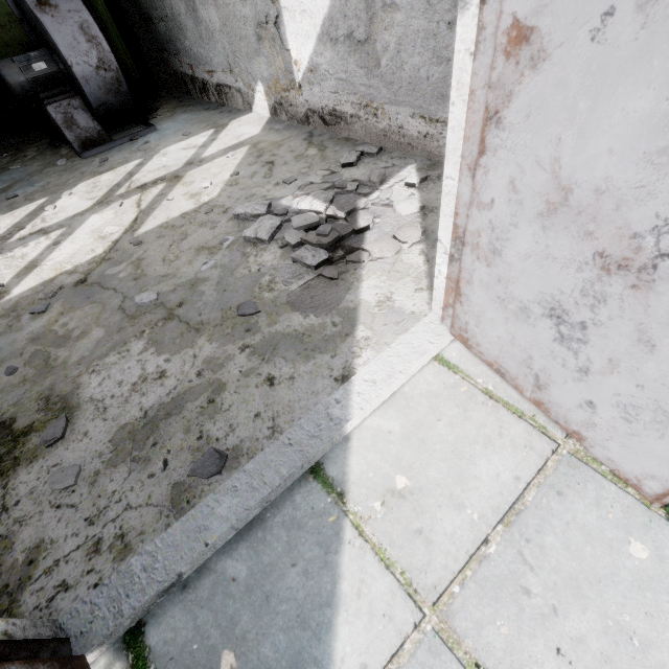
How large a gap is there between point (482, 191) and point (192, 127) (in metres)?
6.32

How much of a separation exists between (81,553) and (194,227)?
9.48 ft

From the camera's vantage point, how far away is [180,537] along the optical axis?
1.55 metres

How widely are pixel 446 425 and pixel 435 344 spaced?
19.5 inches

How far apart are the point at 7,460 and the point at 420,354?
253 cm

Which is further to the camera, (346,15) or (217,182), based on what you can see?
(217,182)

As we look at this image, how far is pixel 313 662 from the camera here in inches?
50.6

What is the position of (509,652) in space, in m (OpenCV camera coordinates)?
(0.64, 1.16, 1.22)

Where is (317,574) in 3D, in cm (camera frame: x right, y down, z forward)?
(-8, 105, 146)

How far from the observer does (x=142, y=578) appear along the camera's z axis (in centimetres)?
147

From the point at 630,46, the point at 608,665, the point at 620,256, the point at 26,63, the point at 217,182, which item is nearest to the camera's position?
the point at 630,46

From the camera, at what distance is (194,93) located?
24.0 feet

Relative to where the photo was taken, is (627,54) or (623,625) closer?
(627,54)

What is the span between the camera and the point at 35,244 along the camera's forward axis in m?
3.82

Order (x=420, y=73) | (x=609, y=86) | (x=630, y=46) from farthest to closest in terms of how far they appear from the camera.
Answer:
(x=420, y=73) > (x=609, y=86) > (x=630, y=46)

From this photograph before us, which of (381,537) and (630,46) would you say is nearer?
(630,46)

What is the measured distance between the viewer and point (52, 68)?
521 cm

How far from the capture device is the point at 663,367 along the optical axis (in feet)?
3.50

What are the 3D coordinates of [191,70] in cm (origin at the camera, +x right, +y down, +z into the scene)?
(-290, -537, 681)

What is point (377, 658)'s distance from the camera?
4.15 ft

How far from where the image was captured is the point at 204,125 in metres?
5.84

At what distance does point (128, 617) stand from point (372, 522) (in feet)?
3.58

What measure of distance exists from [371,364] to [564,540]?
1186mm
